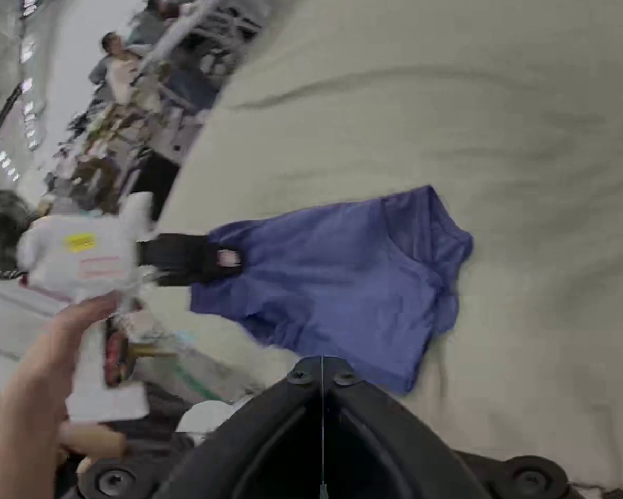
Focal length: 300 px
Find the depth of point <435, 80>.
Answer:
37.5 cm from the camera.
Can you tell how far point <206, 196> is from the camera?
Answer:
Estimated at 66.5 cm.
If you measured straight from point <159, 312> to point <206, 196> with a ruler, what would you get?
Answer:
Looks like 28.9 cm.
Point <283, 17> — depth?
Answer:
That's 90.1 cm.
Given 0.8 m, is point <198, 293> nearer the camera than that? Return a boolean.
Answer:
true
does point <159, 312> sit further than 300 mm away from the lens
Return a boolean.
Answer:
true
